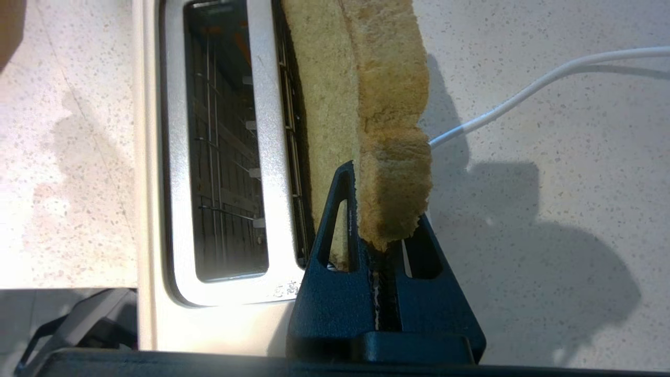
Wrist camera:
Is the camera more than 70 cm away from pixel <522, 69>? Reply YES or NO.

NO

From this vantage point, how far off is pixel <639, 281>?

28.2 cm

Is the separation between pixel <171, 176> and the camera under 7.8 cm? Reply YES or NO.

NO

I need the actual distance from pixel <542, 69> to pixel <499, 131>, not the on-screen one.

7.4 cm

